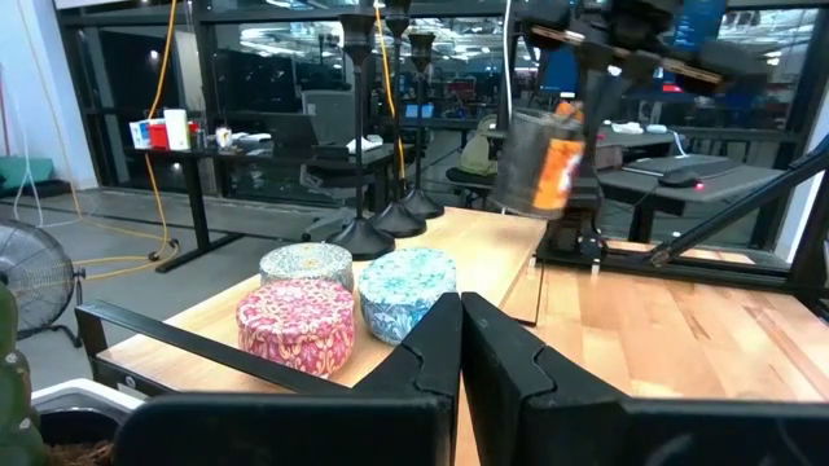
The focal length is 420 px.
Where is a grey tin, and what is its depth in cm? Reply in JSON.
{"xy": [307, 264], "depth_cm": 27.6}
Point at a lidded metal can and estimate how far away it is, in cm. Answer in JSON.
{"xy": [542, 158], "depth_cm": 40.9}
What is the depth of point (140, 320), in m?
0.219
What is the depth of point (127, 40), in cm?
360.3
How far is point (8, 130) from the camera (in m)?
3.449
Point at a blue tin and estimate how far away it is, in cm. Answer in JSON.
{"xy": [407, 291], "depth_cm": 24.4}
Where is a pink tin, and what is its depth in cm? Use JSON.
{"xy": [297, 322], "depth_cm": 21.0}
